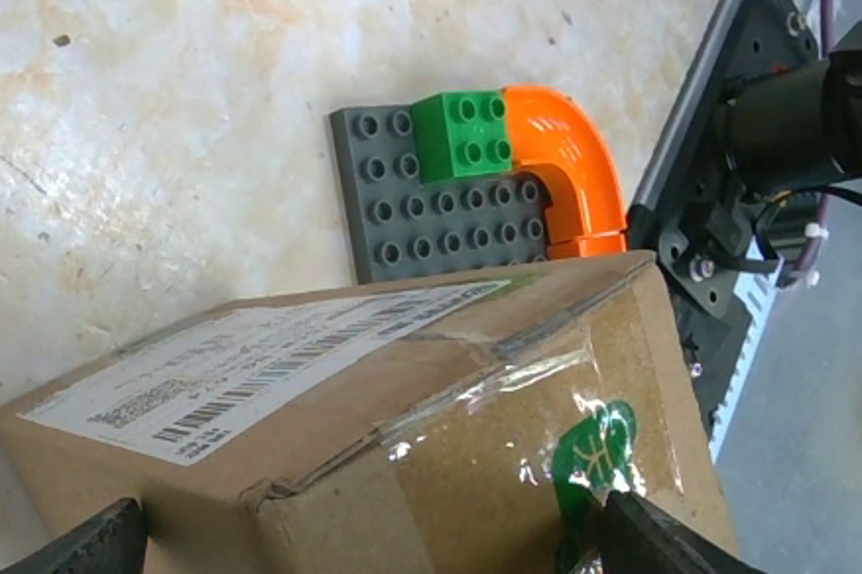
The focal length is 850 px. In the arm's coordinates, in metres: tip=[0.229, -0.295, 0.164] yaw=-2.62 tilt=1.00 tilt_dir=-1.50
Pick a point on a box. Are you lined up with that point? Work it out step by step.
Box: at (359, 439)
Spot straight below the gripper: (376, 515)
Error right in the picture ≈ -0.019 m
Error up in the picture ≈ 0.015 m
Picture right, in the arm's axes = (cos(yaw), sin(yaw)) = (cos(-2.62), sin(-2.62)) = (-0.867, -0.498)
Picture up, in the arm's axes = (-sin(yaw), cos(yaw)) = (0.498, -0.867)
Move = error right · picture right + error up · picture up = -0.019 · (-0.867, -0.498) + 0.015 · (0.498, -0.867) = (0.024, -0.004) m
New position = tip + move = (0.229, -0.295) + (0.024, -0.004) = (0.253, -0.299) m
Distance to move = √(0.024² + (-0.004)²) = 0.024 m
Lined up (within 0.02 m)? 0.024 ≥ 0.02, so no
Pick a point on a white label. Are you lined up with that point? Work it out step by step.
White label: at (260, 376)
Spot straight below the gripper: (376, 515)
Error right in the picture ≈ -0.009 m
Error up in the picture ≈ 0.025 m
Picture right, in the arm's axes = (cos(yaw), sin(yaw)) = (cos(-2.62), sin(-2.62)) = (-0.867, -0.498)
Picture up, in the arm's axes = (-sin(yaw), cos(yaw)) = (0.498, -0.867)
Move = error right · picture right + error up · picture up = -0.009 · (-0.867, -0.498) + 0.025 · (0.498, -0.867) = (0.020, -0.017) m
New position = tip + move = (0.229, -0.295) + (0.020, -0.017) = (0.249, -0.312) m
Distance to move = √(0.020² + (-0.017)²) = 0.026 m
Lined up (within 0.02 m)? 0.026 ≥ 0.02, so no
